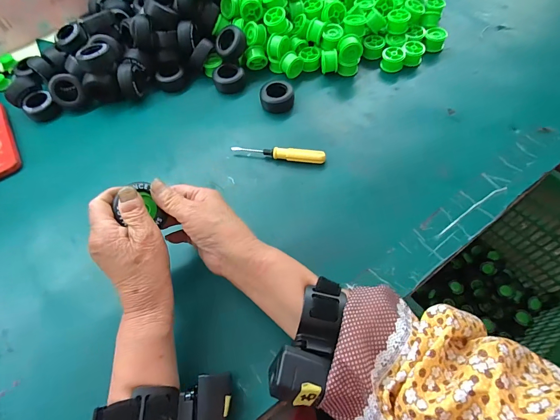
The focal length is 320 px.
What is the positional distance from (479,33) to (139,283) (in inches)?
24.48

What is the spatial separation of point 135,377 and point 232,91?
407 millimetres

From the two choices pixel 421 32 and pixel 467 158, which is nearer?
pixel 467 158

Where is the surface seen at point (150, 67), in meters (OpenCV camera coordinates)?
(-0.203, -0.223, 0.502)

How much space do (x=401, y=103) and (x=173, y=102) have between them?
348 mm

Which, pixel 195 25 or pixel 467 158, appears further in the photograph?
pixel 195 25

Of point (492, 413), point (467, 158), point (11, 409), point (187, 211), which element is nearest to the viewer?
point (492, 413)

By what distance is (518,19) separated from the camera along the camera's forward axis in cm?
54.1

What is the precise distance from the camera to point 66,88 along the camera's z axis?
1.651ft

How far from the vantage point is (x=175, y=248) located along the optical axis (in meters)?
0.372

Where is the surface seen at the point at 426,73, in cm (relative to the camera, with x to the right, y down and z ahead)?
(22.9, -21.2, 50.2)

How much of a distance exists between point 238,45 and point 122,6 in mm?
271

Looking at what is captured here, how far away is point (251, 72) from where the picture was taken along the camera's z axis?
0.520 m

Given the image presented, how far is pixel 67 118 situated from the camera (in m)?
0.500

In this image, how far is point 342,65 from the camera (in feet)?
1.591

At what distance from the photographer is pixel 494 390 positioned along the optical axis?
19.3cm

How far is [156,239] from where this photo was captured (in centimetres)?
28.2

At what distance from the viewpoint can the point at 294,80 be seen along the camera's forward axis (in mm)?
506

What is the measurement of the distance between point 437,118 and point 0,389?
0.597 meters

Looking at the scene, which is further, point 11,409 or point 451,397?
point 11,409

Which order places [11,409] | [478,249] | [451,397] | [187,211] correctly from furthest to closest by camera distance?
[478,249] → [11,409] → [187,211] → [451,397]

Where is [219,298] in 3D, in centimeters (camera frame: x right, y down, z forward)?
(-6.8, 9.9, 36.0)

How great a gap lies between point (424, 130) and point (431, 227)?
0.475ft
